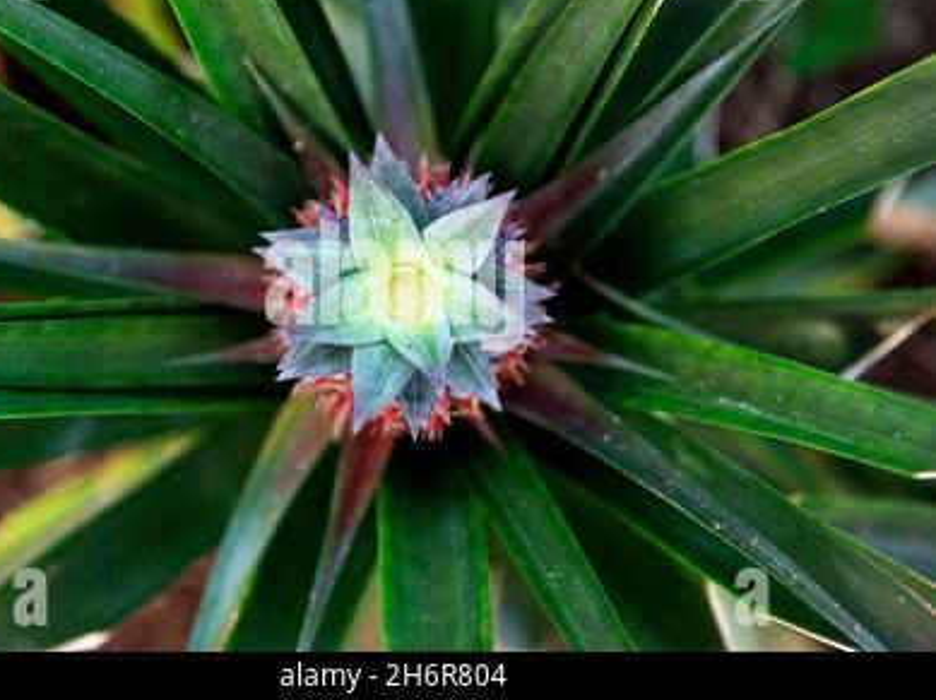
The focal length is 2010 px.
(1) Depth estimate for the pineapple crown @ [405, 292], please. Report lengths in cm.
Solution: around 62.2cm
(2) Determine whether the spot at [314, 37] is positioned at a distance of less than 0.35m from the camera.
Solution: no
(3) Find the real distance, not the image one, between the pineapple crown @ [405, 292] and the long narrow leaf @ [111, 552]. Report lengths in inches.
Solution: around 9.4in
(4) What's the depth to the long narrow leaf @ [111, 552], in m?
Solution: around 0.804m
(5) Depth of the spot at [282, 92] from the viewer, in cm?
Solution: around 69.0cm
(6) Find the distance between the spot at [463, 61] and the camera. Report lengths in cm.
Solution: around 78.8cm
